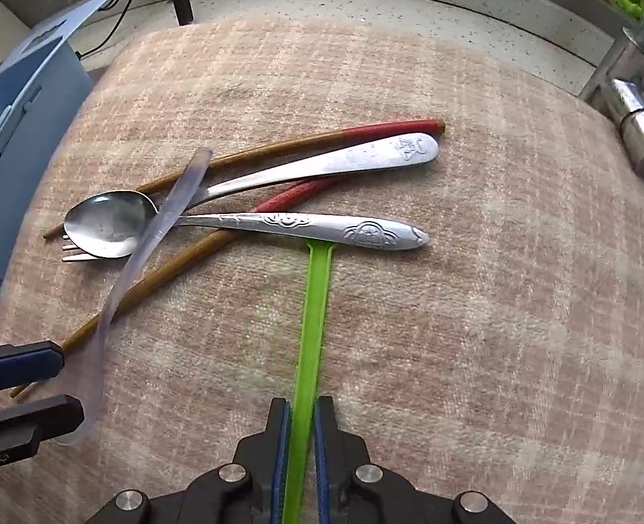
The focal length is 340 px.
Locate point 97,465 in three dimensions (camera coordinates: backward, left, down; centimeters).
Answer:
(-11.0, 10.6, 9.0)

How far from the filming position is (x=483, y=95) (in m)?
0.151

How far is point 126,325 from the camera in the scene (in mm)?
129

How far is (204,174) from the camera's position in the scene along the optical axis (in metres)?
0.144

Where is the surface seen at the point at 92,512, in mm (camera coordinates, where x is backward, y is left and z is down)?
(-102, 115, 119)

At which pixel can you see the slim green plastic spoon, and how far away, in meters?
(311, 334), 0.122 meters

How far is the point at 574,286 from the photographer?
118 mm

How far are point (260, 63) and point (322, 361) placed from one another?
0.536ft

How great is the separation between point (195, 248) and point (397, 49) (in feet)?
0.511

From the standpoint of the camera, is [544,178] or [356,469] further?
[544,178]

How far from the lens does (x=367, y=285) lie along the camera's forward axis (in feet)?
0.412

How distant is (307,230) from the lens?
128mm

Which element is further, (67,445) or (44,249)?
(44,249)

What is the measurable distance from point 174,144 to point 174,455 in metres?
0.147

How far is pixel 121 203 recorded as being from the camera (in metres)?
0.138

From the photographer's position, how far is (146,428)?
0.115 m

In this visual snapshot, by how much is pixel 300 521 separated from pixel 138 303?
4.48 inches

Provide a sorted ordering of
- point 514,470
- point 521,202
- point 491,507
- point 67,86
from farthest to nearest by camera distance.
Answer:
point 67,86 → point 521,202 → point 514,470 → point 491,507
